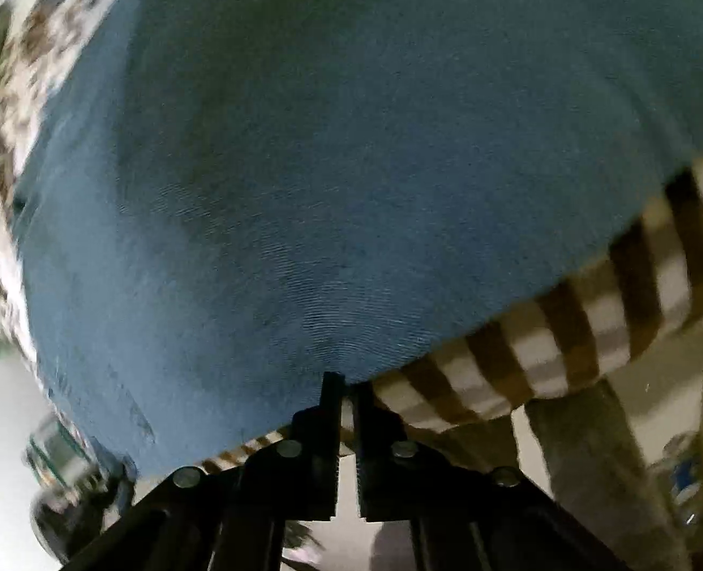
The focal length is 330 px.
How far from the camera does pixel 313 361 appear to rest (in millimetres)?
129

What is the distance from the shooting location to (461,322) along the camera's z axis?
107 mm

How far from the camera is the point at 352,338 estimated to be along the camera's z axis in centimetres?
12.1

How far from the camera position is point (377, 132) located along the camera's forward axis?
102 millimetres

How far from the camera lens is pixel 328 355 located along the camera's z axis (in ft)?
0.411
